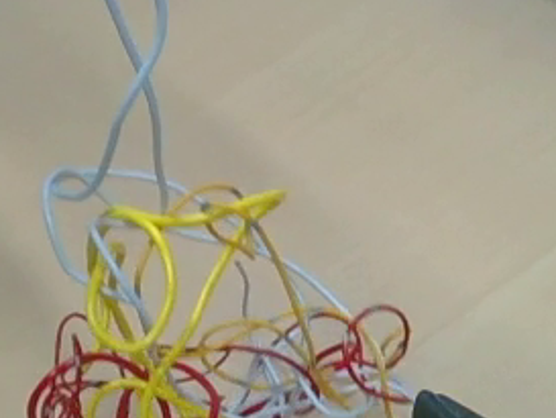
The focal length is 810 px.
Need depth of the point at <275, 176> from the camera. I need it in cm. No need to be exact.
39 centimetres
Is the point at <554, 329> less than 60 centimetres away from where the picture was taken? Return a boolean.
true
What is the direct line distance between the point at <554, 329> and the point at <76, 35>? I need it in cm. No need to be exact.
38 centimetres
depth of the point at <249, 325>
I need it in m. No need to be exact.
0.32 metres
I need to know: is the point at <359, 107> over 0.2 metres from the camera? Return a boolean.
true
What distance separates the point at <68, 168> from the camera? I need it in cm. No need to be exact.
43 centimetres
